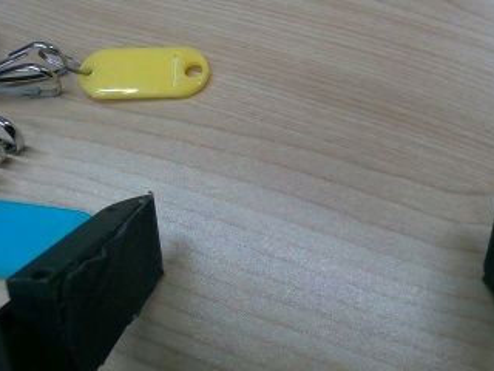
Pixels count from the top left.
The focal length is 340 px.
The length of the yellow tag seen at x=135, y=73 is what, in m? Format: JSON
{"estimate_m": 0.044}
What distance is there between the yellow tag seen at x=135, y=73 and the blue tag seen at x=14, y=229, in m? Format: JSON
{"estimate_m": 0.065}
Which is at a greater distance from the camera, the blue tag seen at x=14, y=229 or the yellow tag seen at x=135, y=73? Format: JSON
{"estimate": "yellow tag"}
